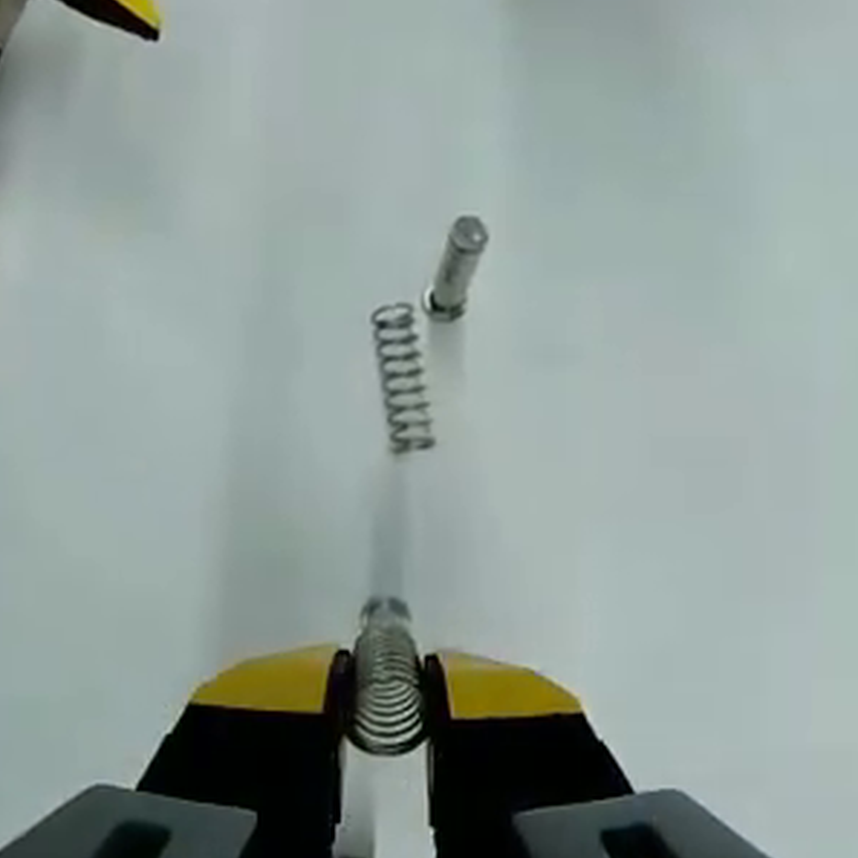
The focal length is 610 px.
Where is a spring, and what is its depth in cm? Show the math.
Pixel: (397, 345)
Edge pixels: (392, 303), (413, 449)
Apparent span = sqrt((413 - 392)^2 + (449 - 303)^2) = 148 px
Physical span: about 5.5 cm
Distance from the camera = focal length * physical span / apparent span = 610 * 5.5 / 148 = 22.7 cm
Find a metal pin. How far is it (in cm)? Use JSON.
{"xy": [469, 238], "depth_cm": 17.5}
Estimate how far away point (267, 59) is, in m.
0.259
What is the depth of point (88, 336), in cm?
22.6
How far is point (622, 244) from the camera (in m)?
0.240
